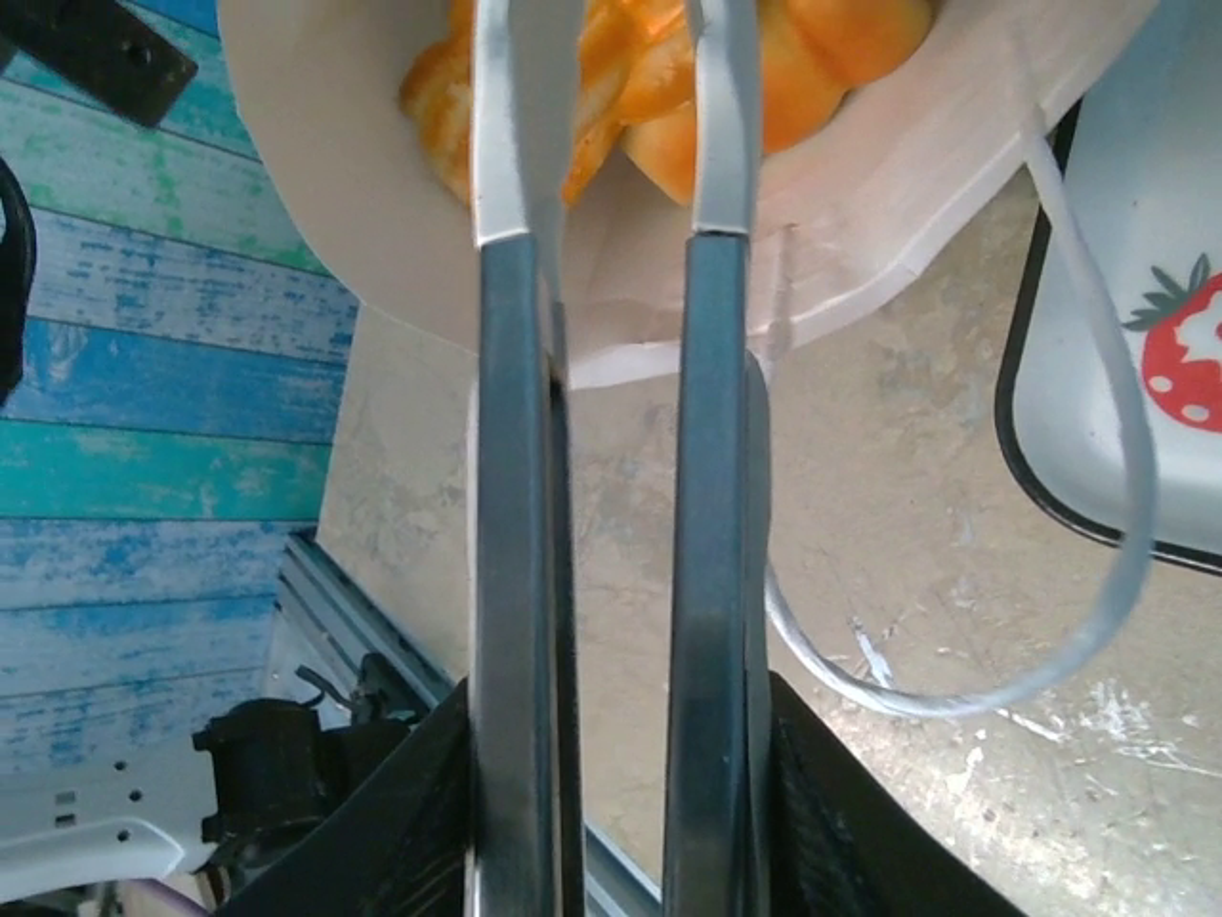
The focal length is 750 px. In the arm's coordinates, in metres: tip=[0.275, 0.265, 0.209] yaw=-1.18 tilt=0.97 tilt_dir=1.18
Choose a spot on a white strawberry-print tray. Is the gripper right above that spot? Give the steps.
White strawberry-print tray: pixel (1142, 170)
Going straight down, the gripper lands at: (1089, 618)
Offset right in the image: about 0.026 m
Offset up in the image: about 0.135 m
Image right, in the arm's axes = (cos(yaw), sin(yaw)) = (cos(-1.18), sin(-1.18)) = (0.381, -0.925)
Image up, in the arm's axes = (-sin(yaw), cos(yaw)) = (0.925, 0.381)
Move = offset right * image right + offset up * image up = 0.026 * (0.381, -0.925) + 0.135 * (0.925, 0.381) = (0.135, 0.027) m
New position = tip + move = (0.275, 0.265) + (0.135, 0.027) = (0.410, 0.292) m
Length of the move = sqrt(0.135^2 + 0.027^2) = 0.138 m
Lined up (within 0.02 m)? 0.138 >= 0.02, so no
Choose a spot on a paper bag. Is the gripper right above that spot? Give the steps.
Paper bag: pixel (863, 201)
Going straight down, the gripper lands at: (1089, 618)
Offset right in the image: about -0.020 m
Offset up in the image: about 0.113 m
Image right, in the arm's axes = (cos(yaw), sin(yaw)) = (cos(-1.18), sin(-1.18)) = (0.381, -0.925)
Image up, in the arm's axes = (-sin(yaw), cos(yaw)) = (0.925, 0.381)
Move = offset right * image right + offset up * image up = -0.020 * (0.381, -0.925) + 0.113 * (0.925, 0.381) = (0.097, 0.062) m
New position = tip + move = (0.275, 0.265) + (0.097, 0.062) = (0.372, 0.327) m
Length of the move = sqrt(0.097^2 + 0.062^2) = 0.115 m
Lined up (within 0.02 m)? 0.115 >= 0.02, so no
